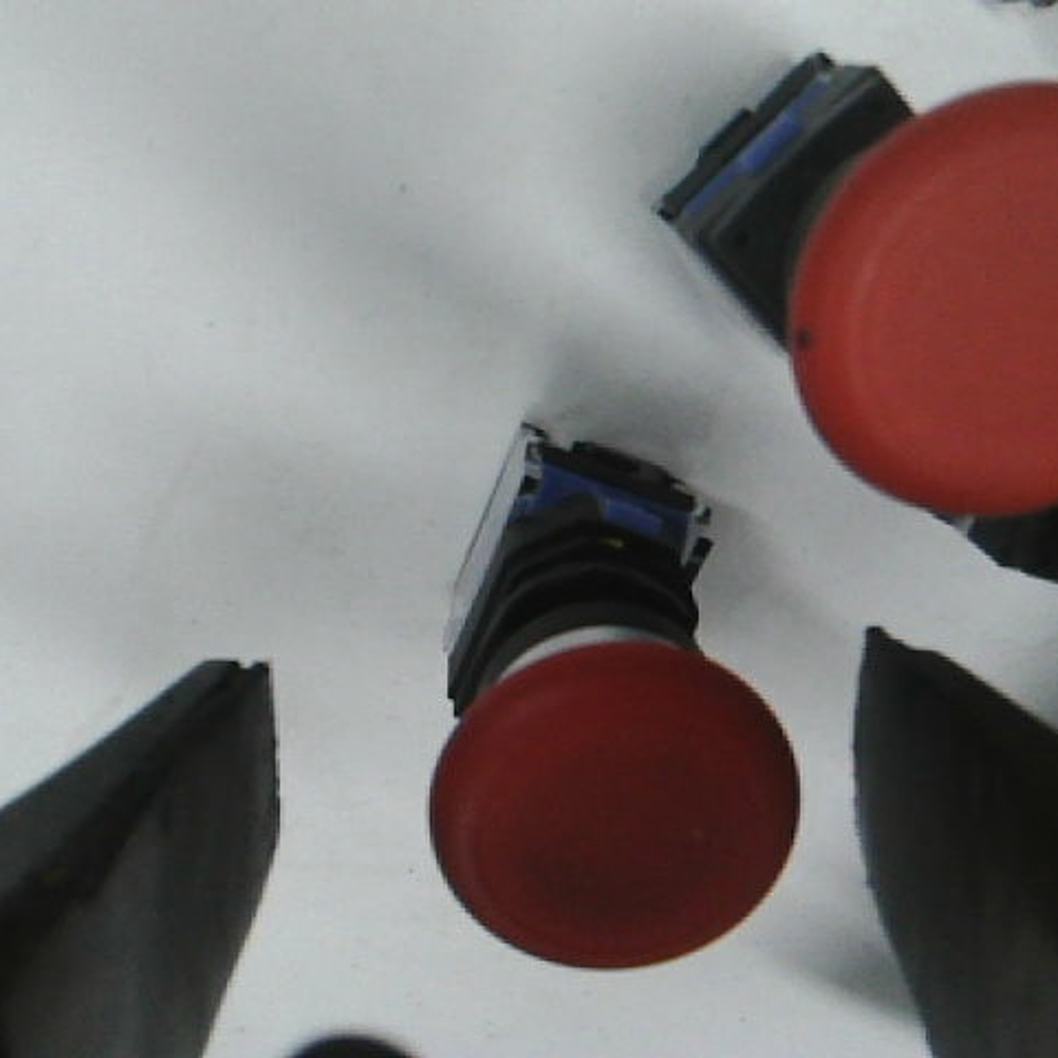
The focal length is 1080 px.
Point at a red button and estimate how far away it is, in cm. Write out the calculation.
Pixel: (613, 799)
Endpoints: (430, 805), (796, 805)
Apparent span = 796 − 430 = 366 px
Real span ≈ 3.7 cm
Distance from the camera = focal length × real span ÷ apparent span = 1080 × 3.7 ÷ 366 = 10.9 cm
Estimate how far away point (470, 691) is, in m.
0.15
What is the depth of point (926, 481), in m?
0.10
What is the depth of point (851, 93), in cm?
12.5
